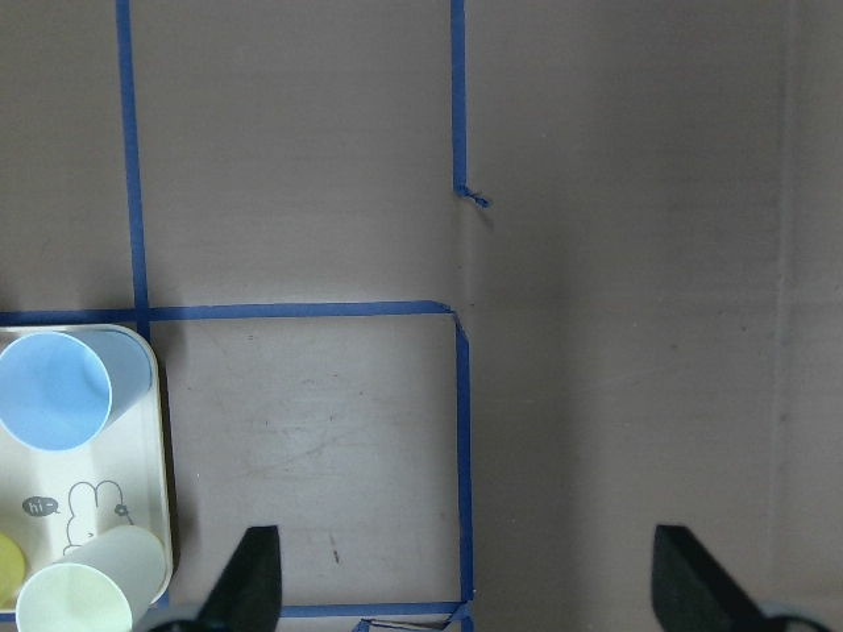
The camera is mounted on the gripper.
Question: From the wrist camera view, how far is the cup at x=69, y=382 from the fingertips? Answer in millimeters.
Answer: Around 395 millimeters, I'd say.

